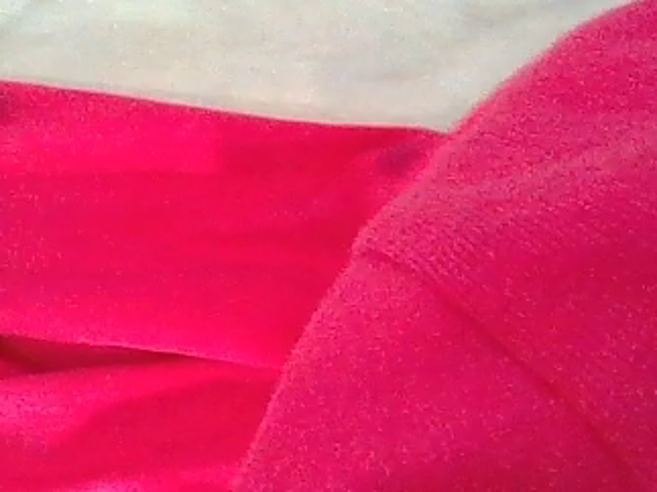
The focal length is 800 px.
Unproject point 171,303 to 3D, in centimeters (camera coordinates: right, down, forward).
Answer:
(-6.3, 2.3, 31.5)

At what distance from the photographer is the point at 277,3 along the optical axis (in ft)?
1.04

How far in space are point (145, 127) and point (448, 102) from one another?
0.403ft

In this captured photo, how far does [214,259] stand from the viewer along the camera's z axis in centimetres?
31.0

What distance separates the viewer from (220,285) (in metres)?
0.31

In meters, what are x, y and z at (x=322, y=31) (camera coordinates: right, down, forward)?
(-0.003, -0.080, 0.311)

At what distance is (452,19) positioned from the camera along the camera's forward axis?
0.962 ft

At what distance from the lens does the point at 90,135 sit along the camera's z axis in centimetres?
33.9

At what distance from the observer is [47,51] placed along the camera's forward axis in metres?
0.36

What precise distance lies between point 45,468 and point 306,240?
0.495ft

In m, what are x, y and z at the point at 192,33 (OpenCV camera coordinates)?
(-0.056, -0.086, 0.331)

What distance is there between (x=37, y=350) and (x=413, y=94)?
192mm

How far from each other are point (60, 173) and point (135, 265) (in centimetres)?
5.7

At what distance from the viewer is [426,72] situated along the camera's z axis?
11.61 inches

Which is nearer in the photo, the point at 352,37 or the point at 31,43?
the point at 352,37

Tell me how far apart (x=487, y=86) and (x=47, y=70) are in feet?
0.64

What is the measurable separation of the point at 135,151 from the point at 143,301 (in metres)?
0.06

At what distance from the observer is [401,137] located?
291 millimetres

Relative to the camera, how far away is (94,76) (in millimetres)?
347
